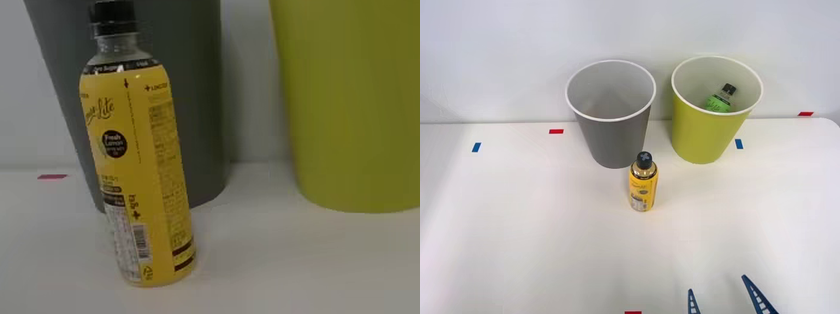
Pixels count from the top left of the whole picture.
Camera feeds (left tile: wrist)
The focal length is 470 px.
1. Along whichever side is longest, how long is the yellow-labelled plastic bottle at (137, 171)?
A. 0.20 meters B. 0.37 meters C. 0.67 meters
A. 0.20 meters
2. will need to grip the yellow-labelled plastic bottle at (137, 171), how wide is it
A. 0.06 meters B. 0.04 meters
A. 0.06 meters
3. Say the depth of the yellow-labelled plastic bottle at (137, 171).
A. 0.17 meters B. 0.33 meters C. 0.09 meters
B. 0.33 meters
